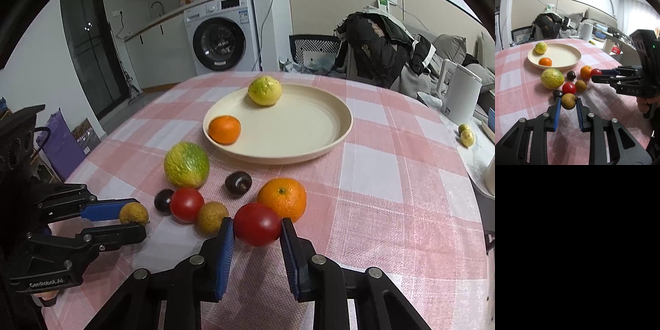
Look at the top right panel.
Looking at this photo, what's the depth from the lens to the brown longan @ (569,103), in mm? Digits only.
114
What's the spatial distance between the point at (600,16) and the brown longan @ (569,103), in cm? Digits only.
283.6
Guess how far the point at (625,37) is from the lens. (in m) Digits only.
1.084
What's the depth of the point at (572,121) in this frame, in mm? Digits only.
139
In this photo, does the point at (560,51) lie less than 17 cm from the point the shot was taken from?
no
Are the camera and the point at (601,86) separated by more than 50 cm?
no
